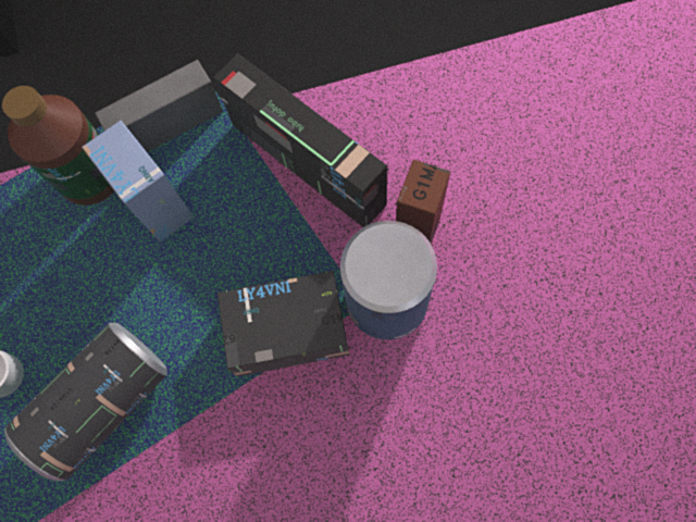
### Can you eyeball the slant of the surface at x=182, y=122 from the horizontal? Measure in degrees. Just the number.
90

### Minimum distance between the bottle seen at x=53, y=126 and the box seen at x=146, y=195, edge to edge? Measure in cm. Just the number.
0.8

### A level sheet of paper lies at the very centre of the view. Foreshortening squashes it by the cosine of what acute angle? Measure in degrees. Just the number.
18

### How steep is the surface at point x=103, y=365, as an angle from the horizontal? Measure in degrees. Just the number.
3

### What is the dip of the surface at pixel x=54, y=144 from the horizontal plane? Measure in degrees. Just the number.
54

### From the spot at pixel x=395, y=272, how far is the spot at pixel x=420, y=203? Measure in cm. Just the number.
5.9

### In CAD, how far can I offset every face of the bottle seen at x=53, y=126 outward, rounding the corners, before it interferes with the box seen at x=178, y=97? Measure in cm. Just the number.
0.6

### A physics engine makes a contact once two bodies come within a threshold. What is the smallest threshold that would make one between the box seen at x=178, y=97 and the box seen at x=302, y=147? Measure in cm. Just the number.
1.8

